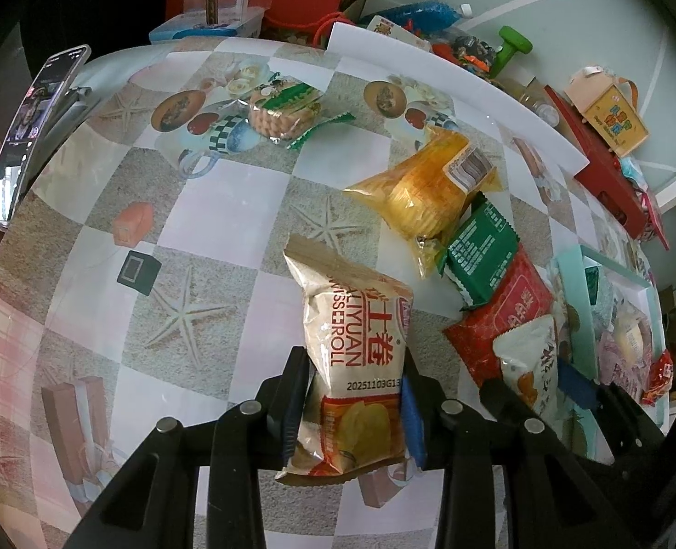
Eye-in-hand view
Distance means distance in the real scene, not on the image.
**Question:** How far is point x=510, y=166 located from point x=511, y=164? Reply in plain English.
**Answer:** The Euclidean distance from point x=510, y=166 to point x=511, y=164 measures 0.005 meters.

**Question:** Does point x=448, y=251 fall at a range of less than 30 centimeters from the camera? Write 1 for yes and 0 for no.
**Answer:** 1

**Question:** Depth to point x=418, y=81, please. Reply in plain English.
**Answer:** From the viewpoint of this photo, point x=418, y=81 is 0.243 meters away.

